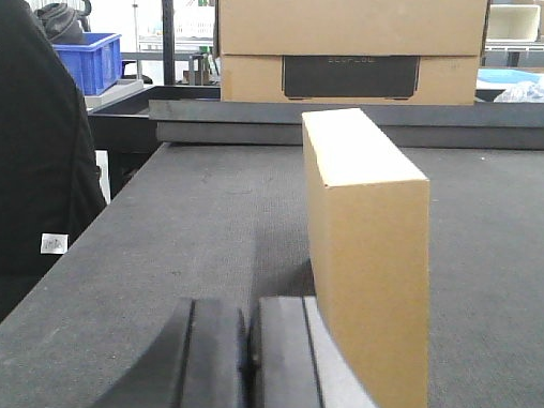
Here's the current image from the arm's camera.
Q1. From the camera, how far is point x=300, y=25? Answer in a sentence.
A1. The estimated depth of point x=300, y=25 from the camera is 910 millimeters.

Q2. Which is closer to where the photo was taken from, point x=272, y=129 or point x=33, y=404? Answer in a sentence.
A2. In the depth comparison of point x=272, y=129 and point x=33, y=404, the closer one is point x=33, y=404.

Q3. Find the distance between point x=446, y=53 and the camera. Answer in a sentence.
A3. Point x=446, y=53 sits 934 millimeters from the camera.

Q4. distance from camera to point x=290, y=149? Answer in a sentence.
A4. Point x=290, y=149 sits 925 millimeters from the camera.

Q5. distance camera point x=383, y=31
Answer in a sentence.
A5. Point x=383, y=31 is at a depth of 917 millimeters.

